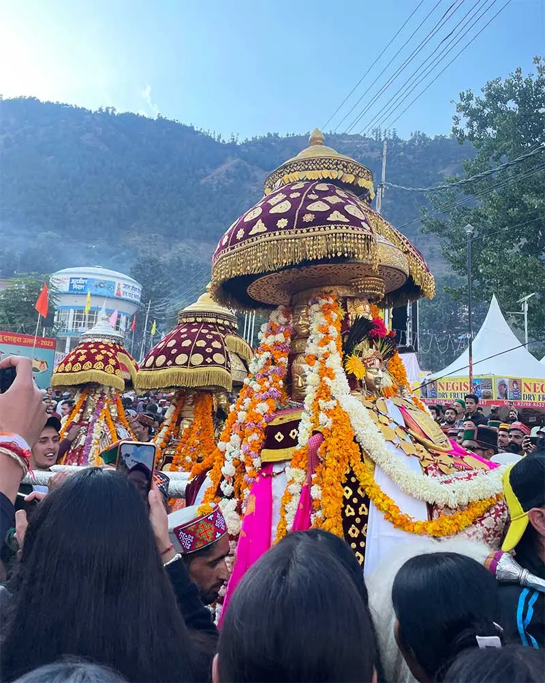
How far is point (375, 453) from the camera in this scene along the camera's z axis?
3457 millimetres

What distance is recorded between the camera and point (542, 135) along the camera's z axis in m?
15.0

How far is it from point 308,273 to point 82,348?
4746 mm

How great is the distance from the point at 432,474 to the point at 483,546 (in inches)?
61.4

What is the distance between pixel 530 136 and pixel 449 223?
3289 mm

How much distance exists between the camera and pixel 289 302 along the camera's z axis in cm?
455

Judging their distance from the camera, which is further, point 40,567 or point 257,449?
point 257,449

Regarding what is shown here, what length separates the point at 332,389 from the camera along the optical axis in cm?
371

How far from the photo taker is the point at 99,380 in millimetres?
7320

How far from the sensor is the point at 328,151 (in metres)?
4.59

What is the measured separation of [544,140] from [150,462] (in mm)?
15931

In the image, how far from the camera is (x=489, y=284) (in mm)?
15289

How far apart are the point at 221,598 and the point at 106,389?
4870 mm

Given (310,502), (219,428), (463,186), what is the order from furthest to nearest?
1. (463,186)
2. (219,428)
3. (310,502)

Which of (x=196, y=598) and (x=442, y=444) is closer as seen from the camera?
(x=196, y=598)

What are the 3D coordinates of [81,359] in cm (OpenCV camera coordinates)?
(-262, 24, 754)

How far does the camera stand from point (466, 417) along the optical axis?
25.4ft

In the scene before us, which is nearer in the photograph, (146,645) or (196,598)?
(146,645)

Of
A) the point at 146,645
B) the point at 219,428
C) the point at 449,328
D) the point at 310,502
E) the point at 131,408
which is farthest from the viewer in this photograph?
the point at 449,328

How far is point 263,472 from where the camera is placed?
12.4 ft

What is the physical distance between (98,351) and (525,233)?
11730 mm

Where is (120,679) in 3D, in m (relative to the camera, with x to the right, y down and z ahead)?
(-0.29, 0.65, 1.05)

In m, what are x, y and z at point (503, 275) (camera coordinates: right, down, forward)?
(6.04, -1.73, 14.36)
